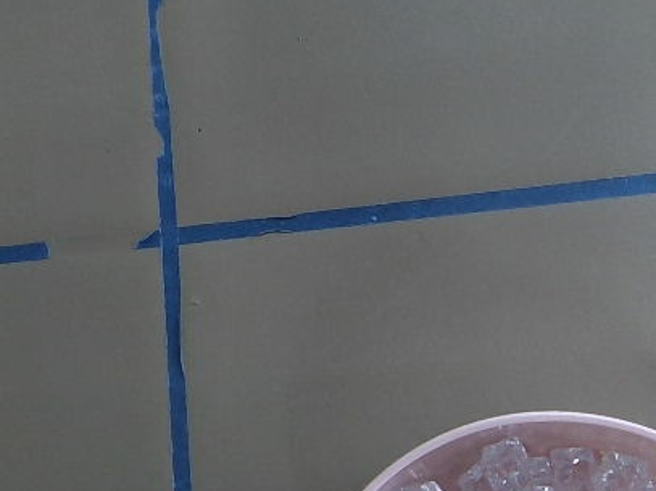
Prompt: What's the depth to point (465, 156)? Reply in plain English.
Response: Seen from the camera, point (465, 156) lies at a depth of 0.390 meters.

Prompt: Less than 0.2 meters between the lens and point (41, 490)? True or false?
Response: False.

Prompt: Quick one: depth of point (53, 118)? Reply in plain English.
Response: The distance between the lens and point (53, 118) is 0.431 meters.

Prompt: From this vantage point, how far off is point (126, 123)? Reply in plain English.
Response: Along the camera's viewing axis, point (126, 123) is 0.423 meters out.

Prompt: Checking: how far is point (500, 424) from my camera right now? Reply in plain English.
Response: The range from the camera to point (500, 424) is 0.283 meters.

Prompt: If I'm looking through this camera, how far away is point (152, 231)? Reply in plain English.
Response: Measured from the camera, point (152, 231) is 0.416 meters away.

Prompt: Give me the range from the camera to point (569, 187). Reply in plain English.
Response: Point (569, 187) is at a depth of 0.380 meters.

